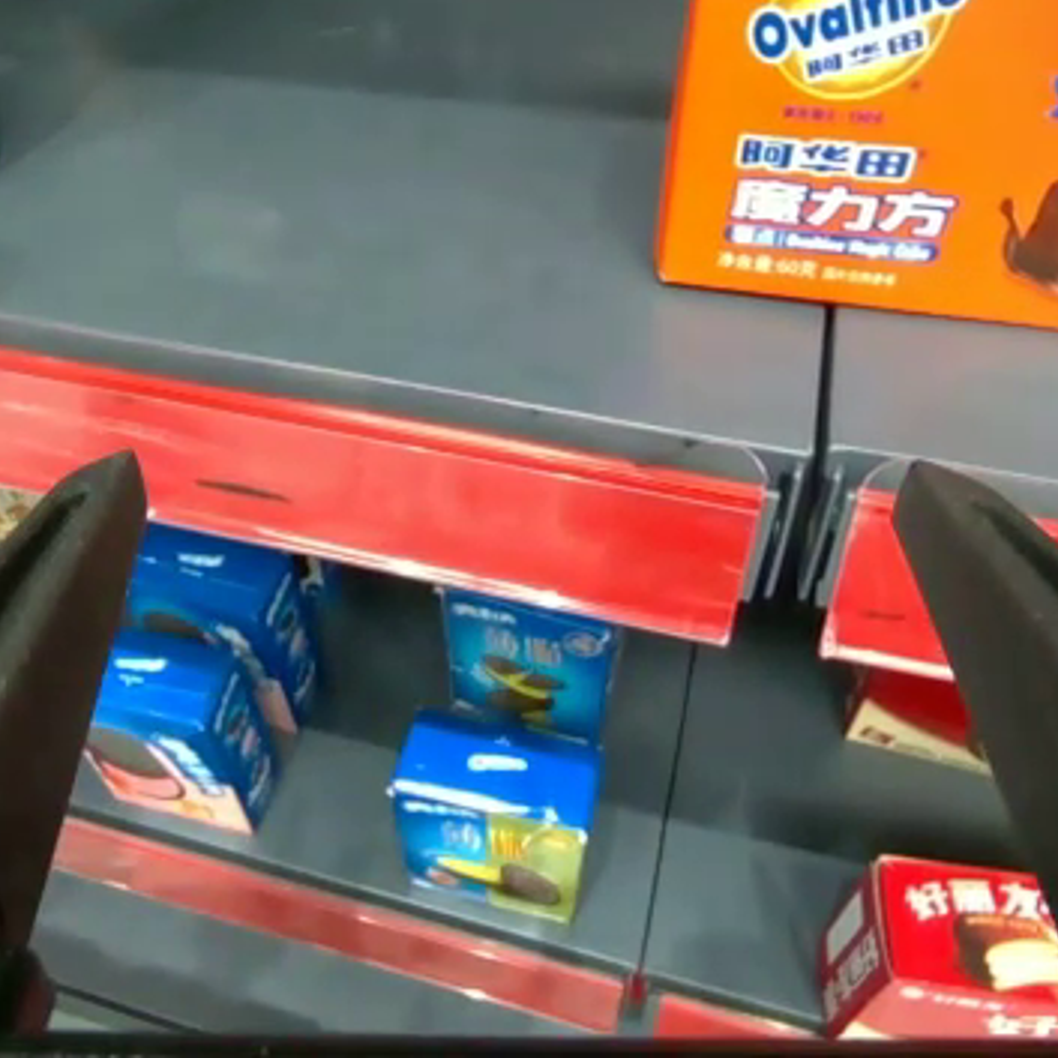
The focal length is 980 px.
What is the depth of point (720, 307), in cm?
25.6
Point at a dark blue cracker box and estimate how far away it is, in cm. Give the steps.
Pixel: (499, 783)
Edges: (390, 790), (586, 834)
Size in the image = sqrt((586 - 390)^2 + (834 - 790)^2) = 201 px
Real size: about 9.8 cm
Depth = focal length * real size / size in the image = 980 * 9.8 / 201 = 47.8 cm
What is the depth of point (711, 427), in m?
0.23
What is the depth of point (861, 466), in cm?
21.9
